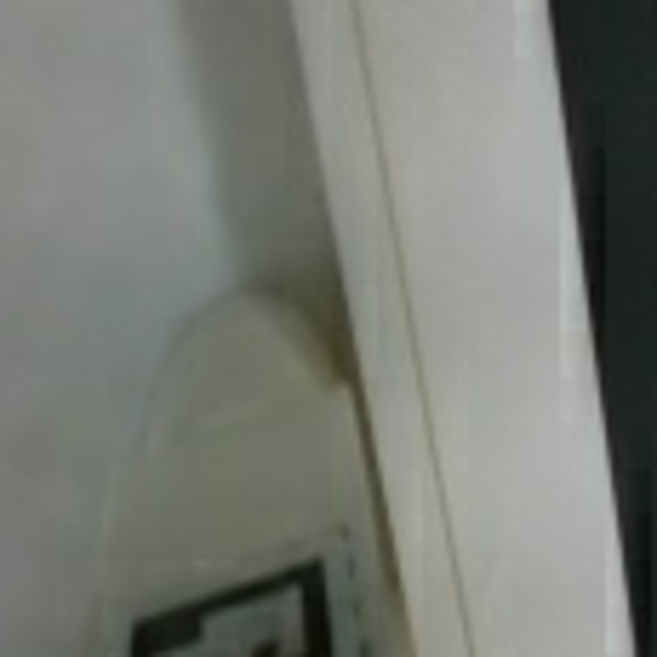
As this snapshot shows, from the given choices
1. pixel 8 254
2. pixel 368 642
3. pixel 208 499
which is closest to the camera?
pixel 368 642

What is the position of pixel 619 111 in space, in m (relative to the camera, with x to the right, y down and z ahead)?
(0.043, -0.018, 0.141)

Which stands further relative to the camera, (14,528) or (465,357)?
(14,528)

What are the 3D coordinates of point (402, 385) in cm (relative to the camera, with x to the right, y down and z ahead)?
(0.9, 0.4, 11.5)

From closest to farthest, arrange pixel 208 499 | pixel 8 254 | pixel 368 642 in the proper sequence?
pixel 368 642 < pixel 208 499 < pixel 8 254

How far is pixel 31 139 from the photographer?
0.130 metres

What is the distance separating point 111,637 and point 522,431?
0.055m

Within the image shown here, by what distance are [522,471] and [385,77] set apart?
3.5 cm

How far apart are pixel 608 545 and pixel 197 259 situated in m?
0.062

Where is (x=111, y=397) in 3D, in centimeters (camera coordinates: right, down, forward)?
(-3.4, 0.6, 13.7)

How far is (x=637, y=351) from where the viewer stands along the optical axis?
0.488ft

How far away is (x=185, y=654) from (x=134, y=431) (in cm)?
5.3

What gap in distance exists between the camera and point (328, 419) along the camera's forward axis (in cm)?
11.2

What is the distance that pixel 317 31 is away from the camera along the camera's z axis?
0.348ft

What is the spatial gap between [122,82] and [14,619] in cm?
5.3

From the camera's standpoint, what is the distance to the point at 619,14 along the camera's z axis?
13.9 cm

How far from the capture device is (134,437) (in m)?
0.139

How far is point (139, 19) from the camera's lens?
0.421 ft

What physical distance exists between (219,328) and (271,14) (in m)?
0.026

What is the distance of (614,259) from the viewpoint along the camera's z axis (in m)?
0.145

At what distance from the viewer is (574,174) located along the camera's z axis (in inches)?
5.60

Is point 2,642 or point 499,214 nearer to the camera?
point 499,214
